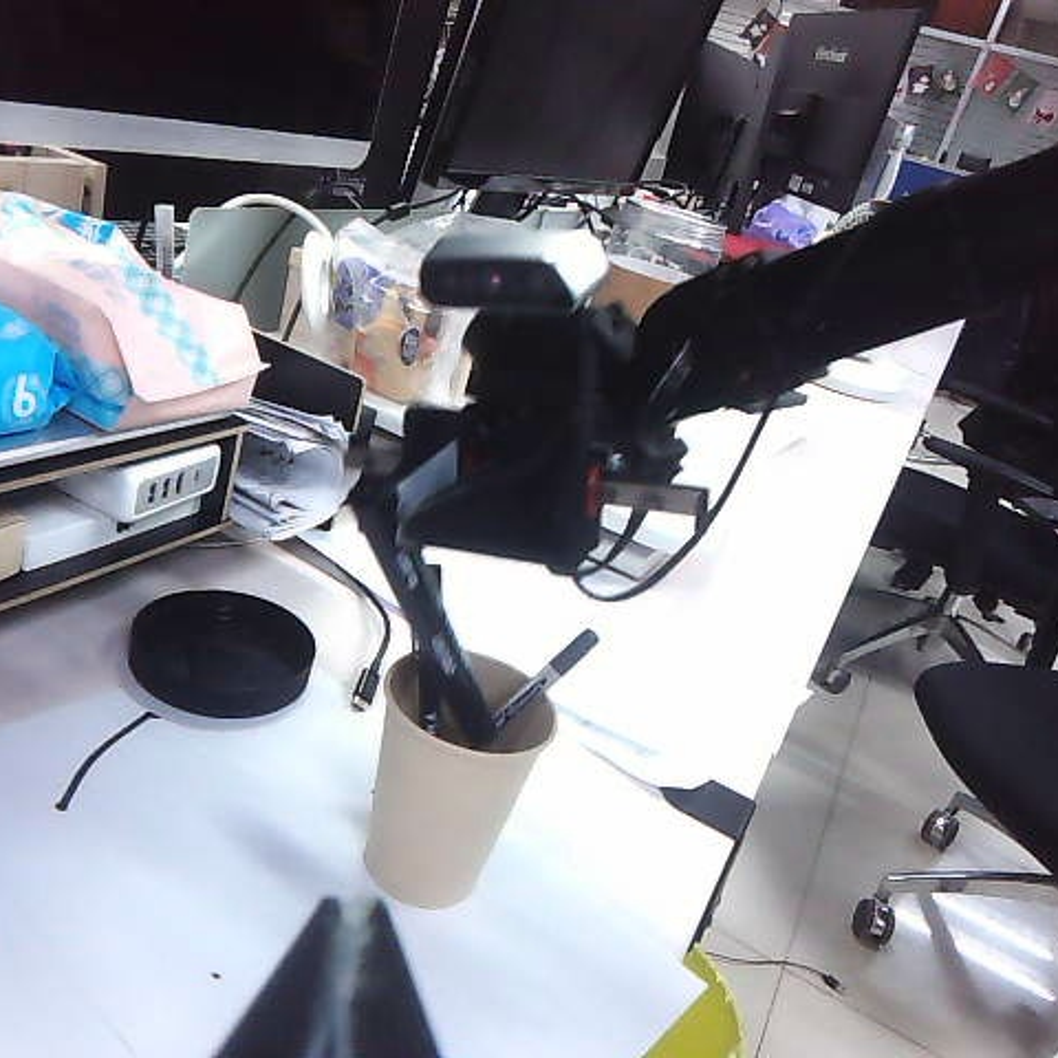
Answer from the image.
Measure the paper cup near (444, 799) to the black round disc near (228, 655), straight line.
Answer:
Approximately 8.0 inches.
More than 2.7 inches wide: is that true of the black round disc near (228, 655)?
Answer:
Yes.
I want to know how far the paper cup near (444, 799) is from the camera.
Answer:
Approximately 15.6 inches.
What depth does the camera see the black round disc near (228, 655) at?
Answer:
Approximately 21.8 inches.
